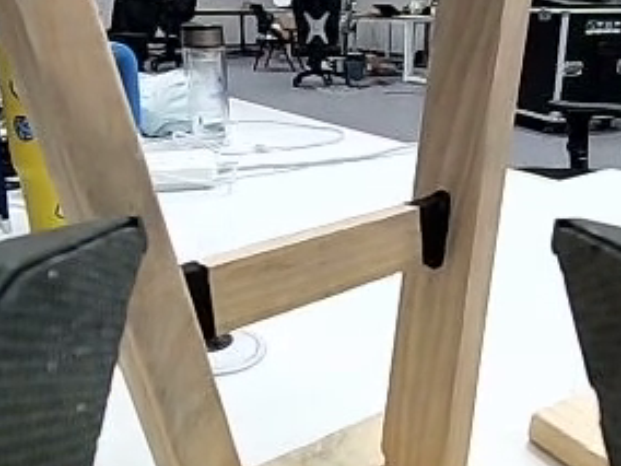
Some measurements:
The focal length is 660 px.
What's the range from the camera to pixel <460, 239>, in centimeters? Round it.
=> 26 cm.
Taking 50 cm as the threshold, is pixel <309, 292> beyond it from the camera? (Y/N)
=> N.
Pixel <47, 219> or pixel <84, 114>: which one is nearer the camera?
=> Pixel <84, 114>.
Let me know the depth of pixel <3, 29>. (Unit: centimeters) Round it.
=> 16 cm.
Depth to pixel <294, 401>, please. (Unit: centimeters) Round it.
=> 38 cm.
How far off is pixel <493, 219> from whoever took this picture, in centimeters? Round it.
=> 26 cm.
